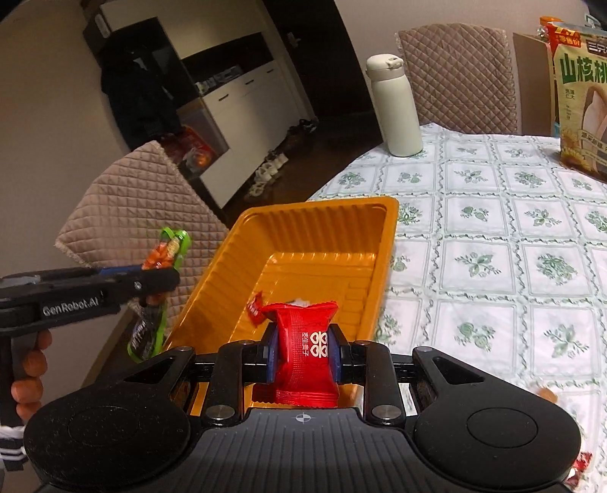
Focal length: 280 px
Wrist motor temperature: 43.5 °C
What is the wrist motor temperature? 43.5 °C
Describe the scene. A black gripper holds a shiny red packet over an orange plastic bin beside a table with a patterned cloth. On the left, a hand works another black gripper holding a colorful wrapped item. Quilted chairs, a pale bottle, a snack bag and some shoes on the floor are further back.
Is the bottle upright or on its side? The bottle is standing upright.
Please compute the straight-line distance between the spot at (174, 49) and the spot at (203, 126). (in inches) about 26.6 in
With the spot at (296, 251) as zero, what's the depth of the spot at (375, 121)? (in inches) about 79.5 in
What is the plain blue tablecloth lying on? The tablecloth isn't plain blue; it is white with a green floral pattern, and it covers a table.
Calculate the distance from the spot at (433, 182) to the red crinkled sachet @ (305, 351). (in inches) about 14.5 in
Which is farther away in this picture, the red crinkled sachet @ (305, 351) or the spot at (433, 182)? the spot at (433, 182)
